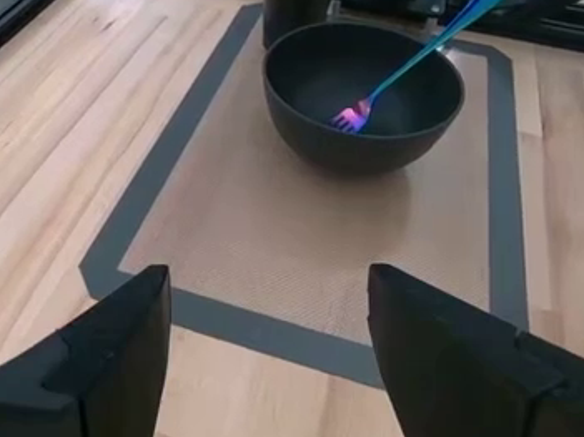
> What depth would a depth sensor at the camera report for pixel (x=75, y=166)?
41.5 cm.
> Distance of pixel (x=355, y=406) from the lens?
32.1 cm.
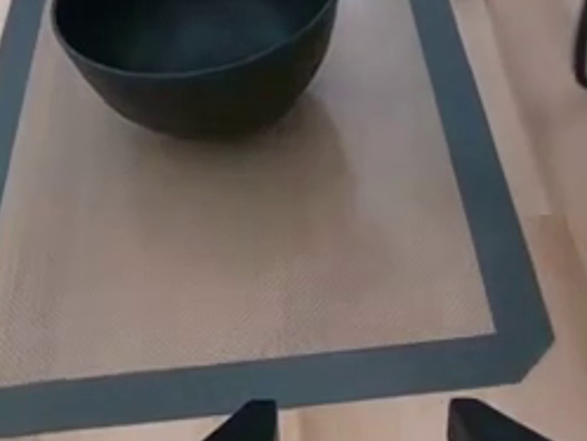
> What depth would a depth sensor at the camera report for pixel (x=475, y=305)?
34.8 cm.
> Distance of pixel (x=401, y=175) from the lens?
40.7 cm.
